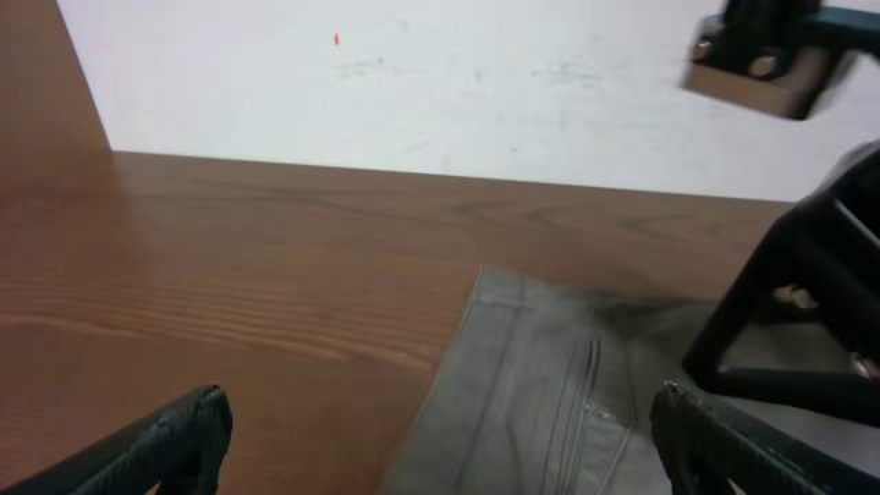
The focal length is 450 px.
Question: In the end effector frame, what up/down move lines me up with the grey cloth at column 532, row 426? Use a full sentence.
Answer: In the gripper frame, the vertical correction needed to align with the grey cloth is 156 mm down.

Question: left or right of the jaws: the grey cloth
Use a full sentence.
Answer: Aligning the TCP with the grey cloth requires a shift to the right.

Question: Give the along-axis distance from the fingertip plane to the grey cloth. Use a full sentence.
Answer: Counting only the direction the gripper points, the grey cloth is ahead of the jaw tips by 135 mm.

